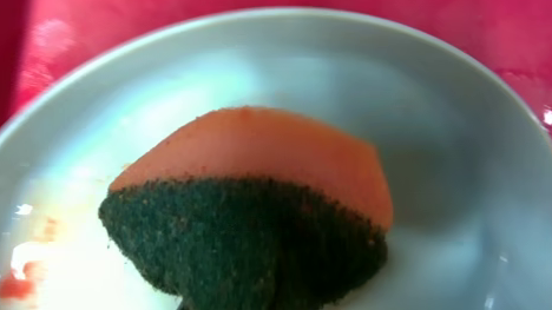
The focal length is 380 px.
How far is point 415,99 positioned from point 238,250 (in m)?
0.072

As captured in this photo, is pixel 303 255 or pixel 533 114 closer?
pixel 303 255

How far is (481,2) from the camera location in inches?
4.49

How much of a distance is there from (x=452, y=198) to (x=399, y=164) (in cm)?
2.5

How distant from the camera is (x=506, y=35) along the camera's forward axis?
0.119m

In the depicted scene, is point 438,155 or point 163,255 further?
point 438,155

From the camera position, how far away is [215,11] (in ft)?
0.326

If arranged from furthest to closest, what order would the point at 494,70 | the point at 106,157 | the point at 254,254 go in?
the point at 494,70
the point at 106,157
the point at 254,254

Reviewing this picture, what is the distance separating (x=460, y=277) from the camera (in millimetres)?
142

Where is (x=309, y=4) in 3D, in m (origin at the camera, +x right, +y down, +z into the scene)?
(0.009, -0.041, 0.104)

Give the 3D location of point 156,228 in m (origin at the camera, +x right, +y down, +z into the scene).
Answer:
(-0.024, 0.015, 0.075)

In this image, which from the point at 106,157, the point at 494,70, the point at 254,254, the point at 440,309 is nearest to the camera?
the point at 254,254

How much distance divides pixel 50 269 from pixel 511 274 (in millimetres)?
156

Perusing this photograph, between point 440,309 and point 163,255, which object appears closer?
point 163,255

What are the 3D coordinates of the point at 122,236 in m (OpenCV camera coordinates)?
(-0.032, 0.017, 0.077)

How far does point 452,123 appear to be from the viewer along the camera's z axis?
0.119 m

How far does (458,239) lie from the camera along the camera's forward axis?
0.137 meters

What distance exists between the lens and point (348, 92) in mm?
108

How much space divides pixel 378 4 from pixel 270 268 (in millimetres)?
79

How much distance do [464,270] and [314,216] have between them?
93 mm

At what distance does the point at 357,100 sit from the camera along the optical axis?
0.110m

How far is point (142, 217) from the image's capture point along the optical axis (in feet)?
0.248
